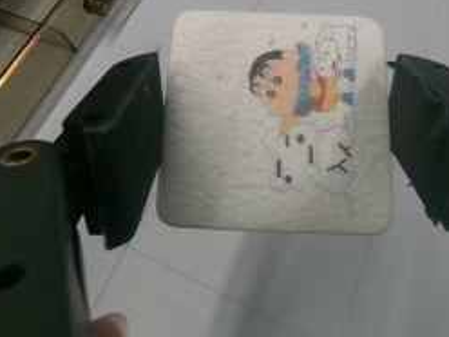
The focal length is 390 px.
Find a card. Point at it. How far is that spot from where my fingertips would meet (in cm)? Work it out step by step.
Where the fingertips would meet: pixel (267, 102), depth ≈ 10.8 cm
Card: pixel (277, 160), depth ≈ 9.5 cm
Ahead = object depth - fingertip depth = 9.5 - 10.8 = -1.3 cm
Right of the fingertips ≈ 0.2 cm
Down from the fingertips ≈ 1.4 cm
Total distance = √(ahead² + right² + down²) = √((-1.3)² + 0.2² + 1.4²) = 1.9 cm
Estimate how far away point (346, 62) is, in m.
0.100
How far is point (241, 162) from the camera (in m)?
0.094
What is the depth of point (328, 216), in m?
0.093
